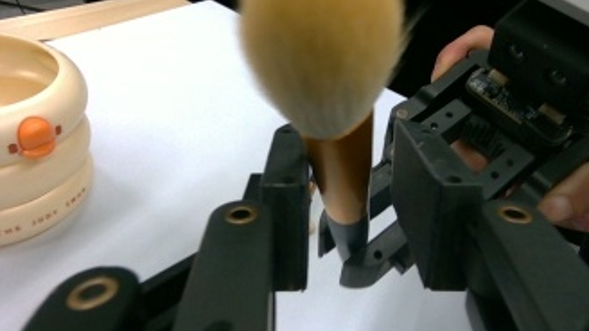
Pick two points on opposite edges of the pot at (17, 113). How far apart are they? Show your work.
Real span ~ 12.3 cm
Edges: (17, 38), (17, 241)
Span in the image = 241 - 38 = 203 px
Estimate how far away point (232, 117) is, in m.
0.39
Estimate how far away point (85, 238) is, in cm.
25.2
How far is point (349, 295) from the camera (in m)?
0.28
